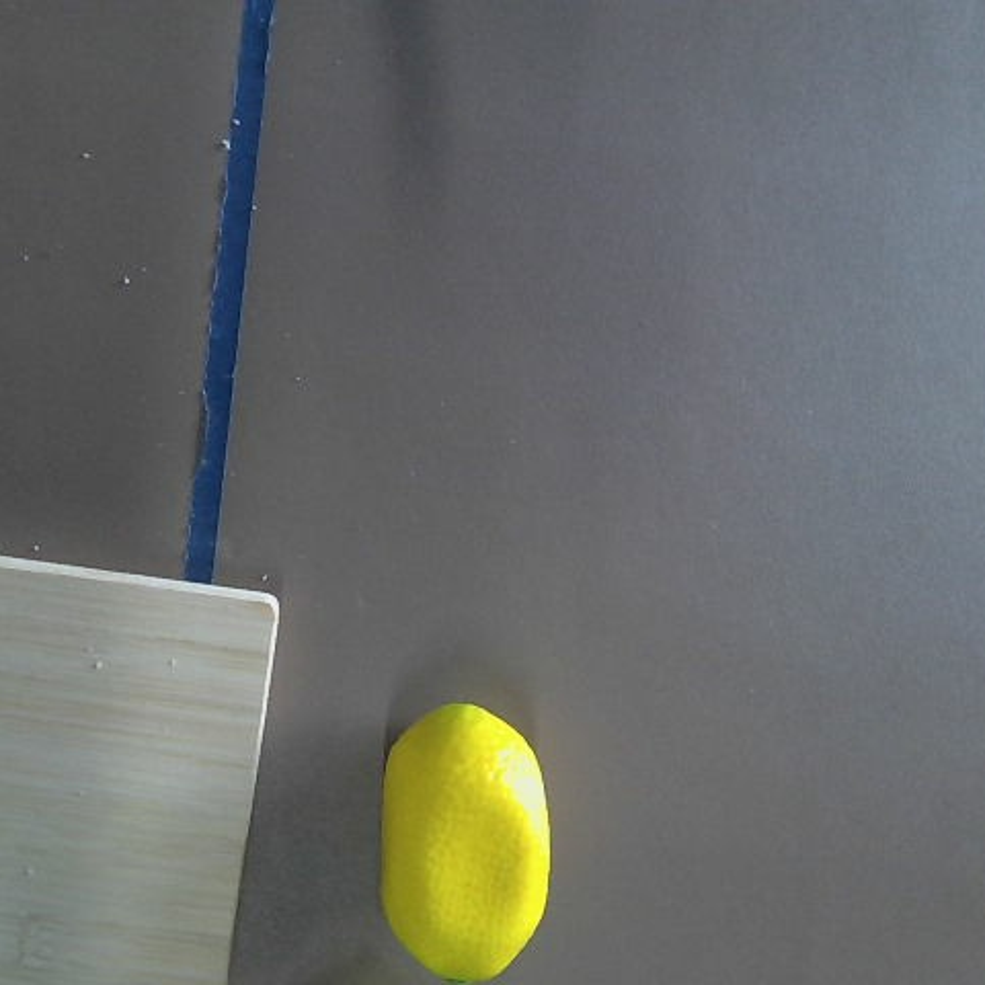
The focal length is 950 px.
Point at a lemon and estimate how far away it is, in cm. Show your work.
Position in the image: (466, 830)
Endpoints: (382, 842), (548, 842)
Size in the image = 548 - 382 = 166 px
True size ≈ 5.3 cm
Distance = focal length * true size / size in the image = 950 * 5.3 / 166 = 30.3 cm
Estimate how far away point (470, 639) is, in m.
0.332
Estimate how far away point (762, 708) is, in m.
0.337
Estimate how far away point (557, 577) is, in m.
0.332
